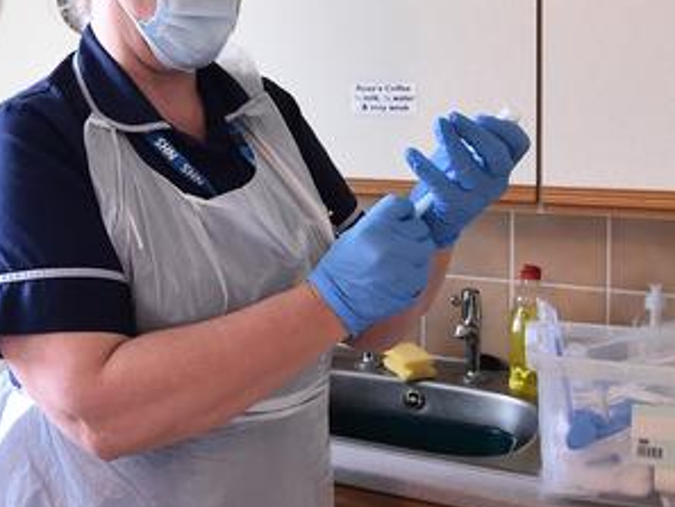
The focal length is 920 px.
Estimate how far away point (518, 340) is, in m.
1.68
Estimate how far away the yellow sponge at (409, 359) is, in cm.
170.7
